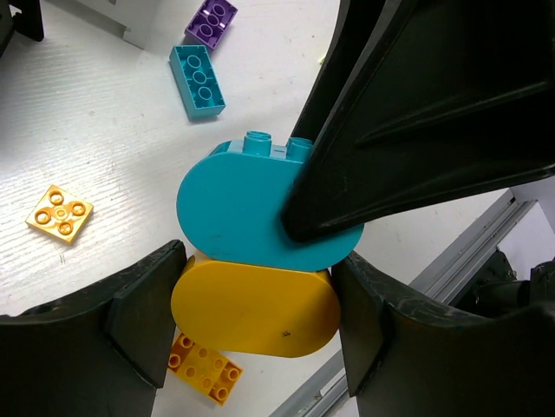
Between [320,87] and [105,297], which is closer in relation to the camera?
[105,297]

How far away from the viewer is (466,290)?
464mm

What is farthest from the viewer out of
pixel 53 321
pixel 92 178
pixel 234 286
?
pixel 92 178

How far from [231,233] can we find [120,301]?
0.04 metres

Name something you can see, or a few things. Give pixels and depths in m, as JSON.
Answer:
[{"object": "orange plate", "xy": [60, 213], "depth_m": 0.241}, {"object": "teal rounded lego", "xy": [234, 208], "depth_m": 0.111}, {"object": "yellow-orange rounded lego", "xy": [251, 308], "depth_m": 0.123}, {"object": "orange brick", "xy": [205, 369], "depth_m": 0.267}]

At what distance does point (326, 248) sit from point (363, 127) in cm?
4.2

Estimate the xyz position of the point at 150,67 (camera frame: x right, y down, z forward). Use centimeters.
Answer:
(-11.3, -13.5, 31.7)

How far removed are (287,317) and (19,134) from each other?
255mm

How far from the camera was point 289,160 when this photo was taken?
108mm

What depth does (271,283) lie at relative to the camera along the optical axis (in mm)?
119

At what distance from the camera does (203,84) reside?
31.7 centimetres

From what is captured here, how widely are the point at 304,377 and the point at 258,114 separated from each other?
27.2cm

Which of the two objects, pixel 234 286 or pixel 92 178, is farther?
pixel 92 178

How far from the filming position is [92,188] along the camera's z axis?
27.2cm

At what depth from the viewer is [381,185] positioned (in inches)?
3.99

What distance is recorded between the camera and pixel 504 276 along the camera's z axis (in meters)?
0.52

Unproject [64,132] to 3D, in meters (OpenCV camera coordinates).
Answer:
(-0.165, -0.063, 0.270)

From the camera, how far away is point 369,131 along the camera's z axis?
0.10m
